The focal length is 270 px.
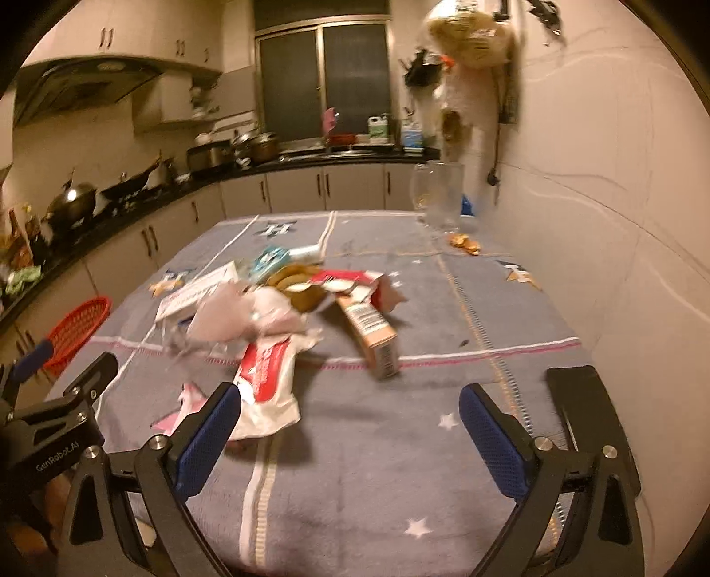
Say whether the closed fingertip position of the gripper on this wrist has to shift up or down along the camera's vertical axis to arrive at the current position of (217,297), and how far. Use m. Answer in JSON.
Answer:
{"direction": "up", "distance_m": 0.044}

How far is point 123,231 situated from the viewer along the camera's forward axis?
0.828 m

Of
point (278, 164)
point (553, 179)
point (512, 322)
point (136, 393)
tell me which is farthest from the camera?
point (278, 164)

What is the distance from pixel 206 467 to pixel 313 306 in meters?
0.276

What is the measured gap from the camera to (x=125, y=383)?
0.222 m

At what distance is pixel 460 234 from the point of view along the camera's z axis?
1.732 feet

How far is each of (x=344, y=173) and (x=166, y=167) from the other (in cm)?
128.8

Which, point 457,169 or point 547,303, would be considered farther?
point 457,169

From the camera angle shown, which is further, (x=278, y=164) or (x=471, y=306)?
(x=278, y=164)

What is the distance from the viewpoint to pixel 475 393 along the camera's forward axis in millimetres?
95

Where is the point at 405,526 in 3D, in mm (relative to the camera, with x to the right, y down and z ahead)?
(35, 139, 129)

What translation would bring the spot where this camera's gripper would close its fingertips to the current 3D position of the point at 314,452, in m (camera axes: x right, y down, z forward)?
(-0.028, 0.072, 0.052)

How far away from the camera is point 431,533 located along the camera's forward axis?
0.401 ft

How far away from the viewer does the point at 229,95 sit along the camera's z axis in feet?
5.156

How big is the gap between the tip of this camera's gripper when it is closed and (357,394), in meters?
0.104

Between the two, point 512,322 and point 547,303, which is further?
point 547,303

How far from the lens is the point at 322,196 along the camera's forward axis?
1.580m

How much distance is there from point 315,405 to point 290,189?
5.298 feet

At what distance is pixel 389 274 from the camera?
0.396 m

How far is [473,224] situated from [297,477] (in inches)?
24.56

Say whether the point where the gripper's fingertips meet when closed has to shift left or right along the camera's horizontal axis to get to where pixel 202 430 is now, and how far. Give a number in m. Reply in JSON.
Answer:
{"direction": "left", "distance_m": 0.048}

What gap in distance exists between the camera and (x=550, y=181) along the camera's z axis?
0.423 meters

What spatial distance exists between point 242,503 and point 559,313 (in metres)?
0.416

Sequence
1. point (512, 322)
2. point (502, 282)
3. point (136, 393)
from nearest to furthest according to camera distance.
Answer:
point (136, 393) < point (512, 322) < point (502, 282)

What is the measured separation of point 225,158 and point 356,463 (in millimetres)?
1933

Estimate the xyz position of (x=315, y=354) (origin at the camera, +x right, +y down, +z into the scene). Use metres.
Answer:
(-0.034, 0.048, 0.268)

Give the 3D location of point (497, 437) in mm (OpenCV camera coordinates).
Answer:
(47, 42, 71)
